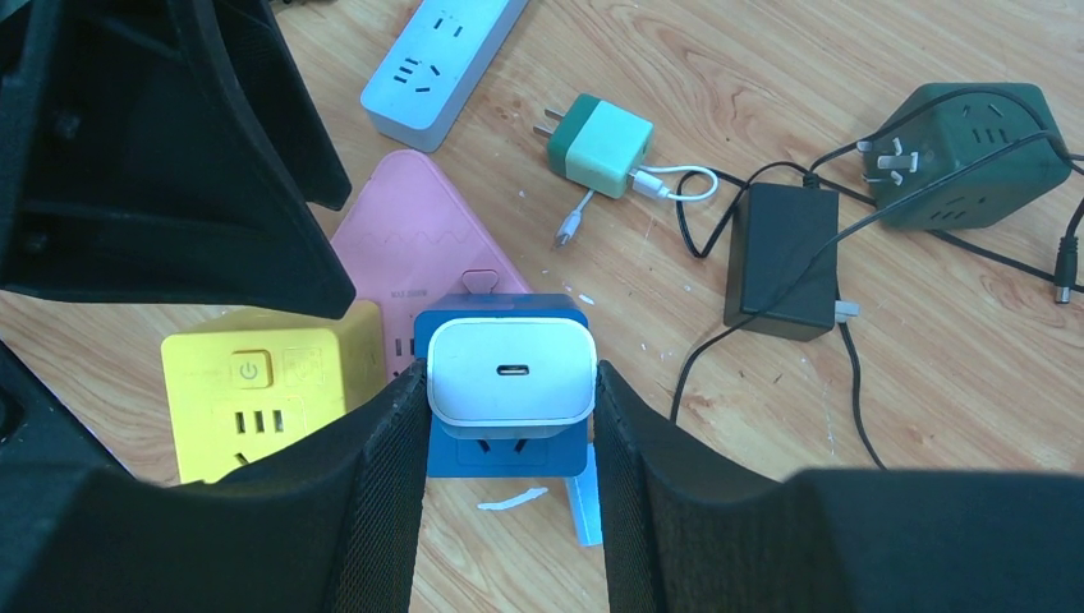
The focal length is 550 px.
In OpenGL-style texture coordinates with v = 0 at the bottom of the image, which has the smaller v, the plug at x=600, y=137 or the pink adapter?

The pink adapter.

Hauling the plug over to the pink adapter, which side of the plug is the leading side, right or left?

Left.

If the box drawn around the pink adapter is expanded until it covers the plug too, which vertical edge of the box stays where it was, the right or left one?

Left.

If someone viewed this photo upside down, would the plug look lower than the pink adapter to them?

Yes.

